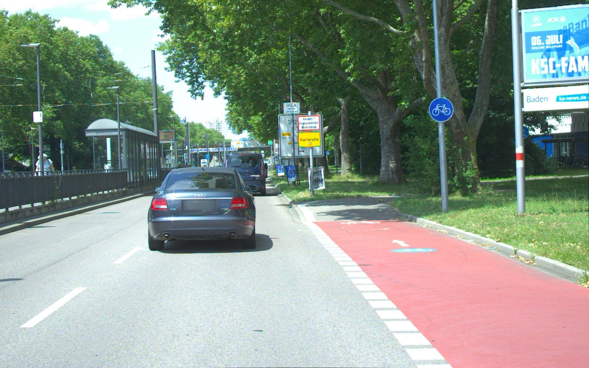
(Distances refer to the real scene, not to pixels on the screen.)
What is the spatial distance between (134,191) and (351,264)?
32.1 m

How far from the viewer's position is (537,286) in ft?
40.8

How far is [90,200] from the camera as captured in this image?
3505 cm

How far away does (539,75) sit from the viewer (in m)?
21.8

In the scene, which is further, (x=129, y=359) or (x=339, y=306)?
(x=339, y=306)

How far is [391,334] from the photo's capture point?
30.1 feet

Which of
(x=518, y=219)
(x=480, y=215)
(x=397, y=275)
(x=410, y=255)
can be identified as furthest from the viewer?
(x=480, y=215)

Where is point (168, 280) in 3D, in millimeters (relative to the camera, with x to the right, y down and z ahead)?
(-1597, 1283, 13548)

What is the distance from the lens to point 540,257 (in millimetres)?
14961

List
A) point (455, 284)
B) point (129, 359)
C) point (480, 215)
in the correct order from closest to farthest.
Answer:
point (129, 359) < point (455, 284) < point (480, 215)

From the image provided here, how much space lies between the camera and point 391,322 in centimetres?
980

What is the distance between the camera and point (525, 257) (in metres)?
15.7

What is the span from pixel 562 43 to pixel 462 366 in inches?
592

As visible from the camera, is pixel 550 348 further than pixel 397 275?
No

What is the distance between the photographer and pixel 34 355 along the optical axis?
821 cm

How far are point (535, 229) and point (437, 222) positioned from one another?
5008mm

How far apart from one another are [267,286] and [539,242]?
5.88 metres

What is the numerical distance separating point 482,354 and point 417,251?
890 cm

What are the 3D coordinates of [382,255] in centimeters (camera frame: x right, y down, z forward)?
(143, 118, 1663)

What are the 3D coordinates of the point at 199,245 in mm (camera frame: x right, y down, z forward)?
(-1691, 1172, 19073)

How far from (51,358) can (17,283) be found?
5388 mm

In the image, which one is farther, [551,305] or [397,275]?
[397,275]

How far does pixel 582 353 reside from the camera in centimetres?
827
